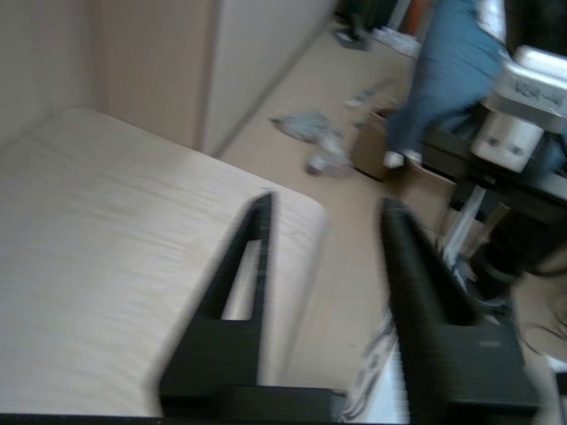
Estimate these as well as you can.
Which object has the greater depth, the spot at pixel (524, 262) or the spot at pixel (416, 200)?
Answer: the spot at pixel (416, 200)
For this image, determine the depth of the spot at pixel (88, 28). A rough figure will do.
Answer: approximately 417 mm
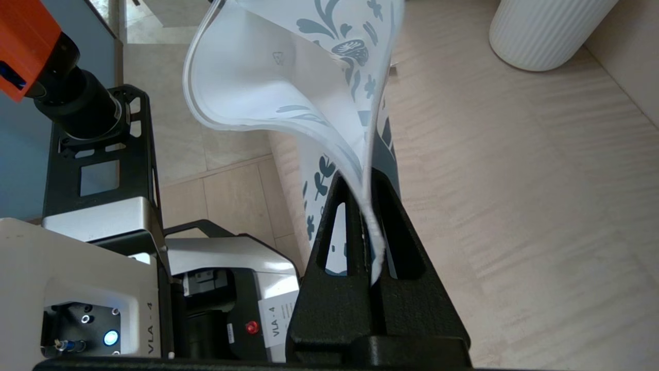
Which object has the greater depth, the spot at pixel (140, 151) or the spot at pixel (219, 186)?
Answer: the spot at pixel (219, 186)
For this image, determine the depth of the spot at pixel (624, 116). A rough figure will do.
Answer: approximately 318 mm
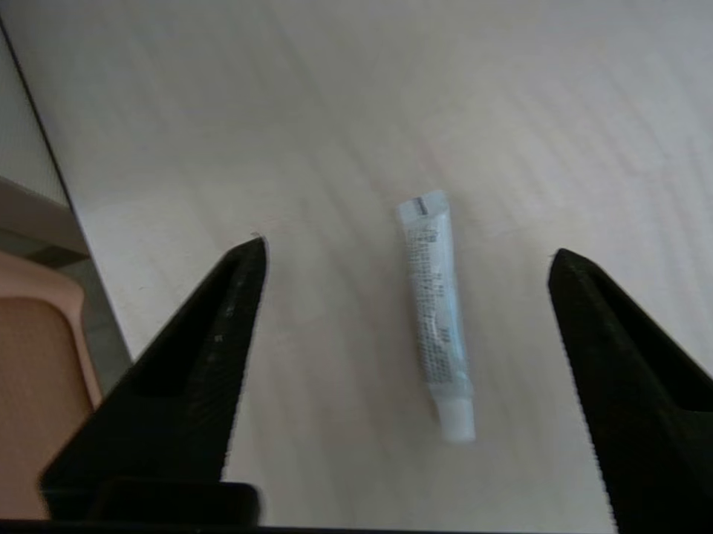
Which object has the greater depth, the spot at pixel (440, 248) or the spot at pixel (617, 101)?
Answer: the spot at pixel (617, 101)
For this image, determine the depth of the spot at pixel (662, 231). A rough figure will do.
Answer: approximately 166 mm
